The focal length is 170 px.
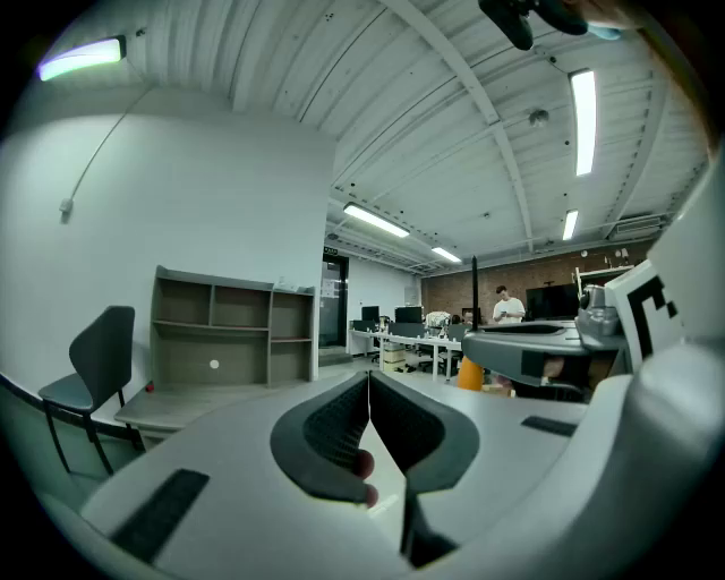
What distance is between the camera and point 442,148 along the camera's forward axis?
1482 mm

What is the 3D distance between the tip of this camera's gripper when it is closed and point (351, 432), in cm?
4.4

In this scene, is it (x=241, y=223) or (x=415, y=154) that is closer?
(x=241, y=223)

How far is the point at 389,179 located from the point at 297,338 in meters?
2.187

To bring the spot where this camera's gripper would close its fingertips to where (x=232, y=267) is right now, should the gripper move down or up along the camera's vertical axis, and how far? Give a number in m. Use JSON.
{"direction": "up", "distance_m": 0.174}

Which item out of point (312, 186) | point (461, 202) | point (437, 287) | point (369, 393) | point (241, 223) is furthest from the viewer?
point (437, 287)

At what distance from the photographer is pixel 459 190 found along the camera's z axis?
211.5cm

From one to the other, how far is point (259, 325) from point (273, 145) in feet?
4.467

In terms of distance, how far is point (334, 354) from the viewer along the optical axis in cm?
388.7

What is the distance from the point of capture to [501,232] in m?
3.074

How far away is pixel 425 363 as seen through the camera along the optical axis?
343.9 cm

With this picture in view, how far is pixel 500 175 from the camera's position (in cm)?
165.2

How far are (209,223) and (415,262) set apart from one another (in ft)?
16.469

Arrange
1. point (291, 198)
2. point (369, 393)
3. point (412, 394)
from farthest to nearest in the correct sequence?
point (291, 198), point (369, 393), point (412, 394)

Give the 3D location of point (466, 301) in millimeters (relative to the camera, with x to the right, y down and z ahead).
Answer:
(3124, 410, 4798)

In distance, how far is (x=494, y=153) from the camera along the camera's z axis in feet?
4.507

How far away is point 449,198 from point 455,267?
3293 mm

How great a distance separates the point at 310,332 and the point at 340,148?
191.1cm

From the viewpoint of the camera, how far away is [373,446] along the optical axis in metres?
0.408

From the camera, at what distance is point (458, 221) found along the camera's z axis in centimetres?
291.9

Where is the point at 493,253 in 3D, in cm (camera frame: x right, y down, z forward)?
(363.7, -100.0, 411.5)

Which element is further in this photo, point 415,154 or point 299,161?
point 415,154

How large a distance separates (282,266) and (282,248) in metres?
0.123

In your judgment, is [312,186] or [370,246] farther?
[370,246]

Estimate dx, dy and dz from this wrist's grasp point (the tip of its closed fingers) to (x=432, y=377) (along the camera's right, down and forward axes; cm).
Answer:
(122.1, 156.7, 266.9)

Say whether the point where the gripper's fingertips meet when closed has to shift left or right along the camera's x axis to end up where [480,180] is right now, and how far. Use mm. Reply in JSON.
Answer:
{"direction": "right", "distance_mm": 1576}

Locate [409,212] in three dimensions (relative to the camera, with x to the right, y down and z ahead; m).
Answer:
(0.785, -1.326, 2.779)
